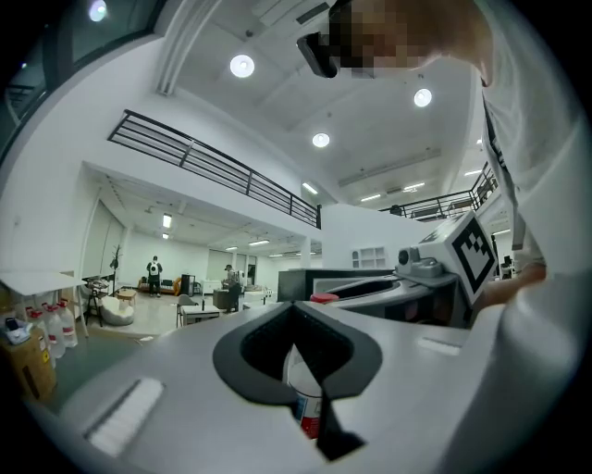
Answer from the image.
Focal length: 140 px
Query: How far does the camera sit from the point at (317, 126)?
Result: Close to 3.469 m.
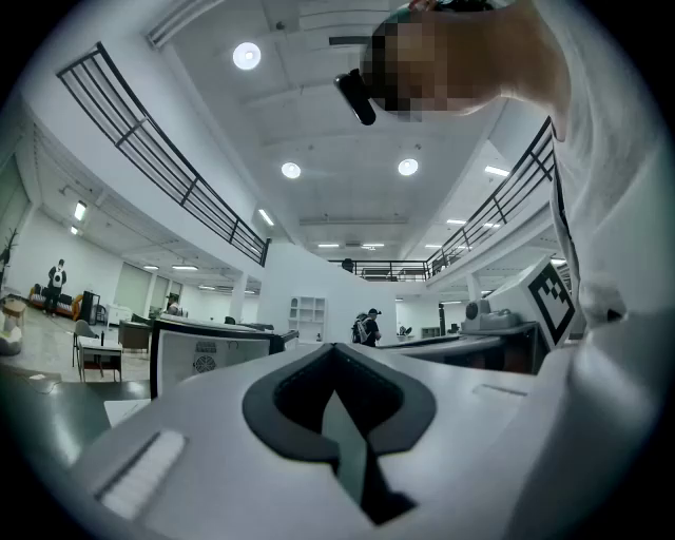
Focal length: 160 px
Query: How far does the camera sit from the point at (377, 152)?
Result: Close to 3.563 m.
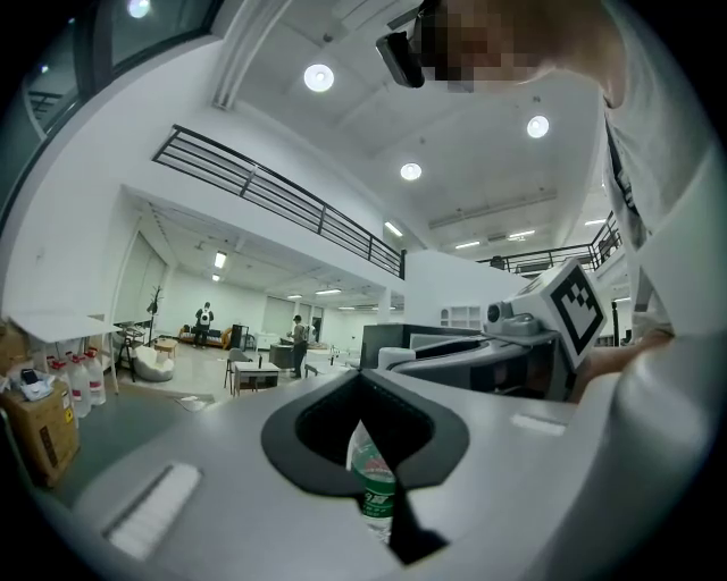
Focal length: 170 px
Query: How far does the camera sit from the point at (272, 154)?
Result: Close to 2.595 m.
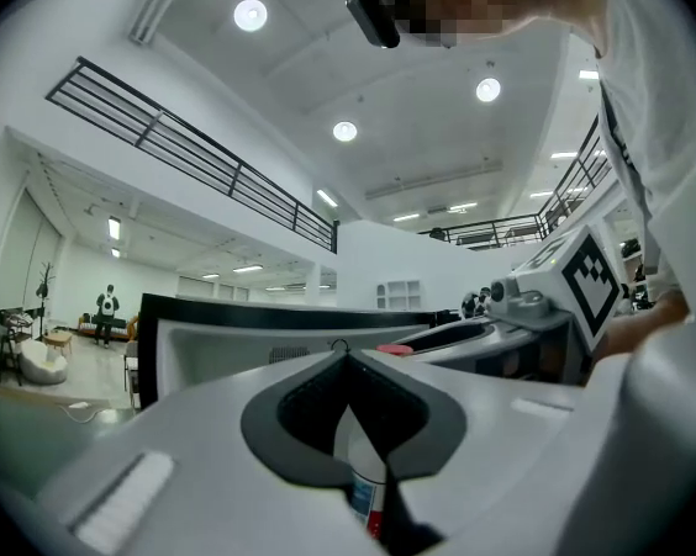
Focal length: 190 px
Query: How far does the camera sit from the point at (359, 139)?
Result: Close to 3.738 m.
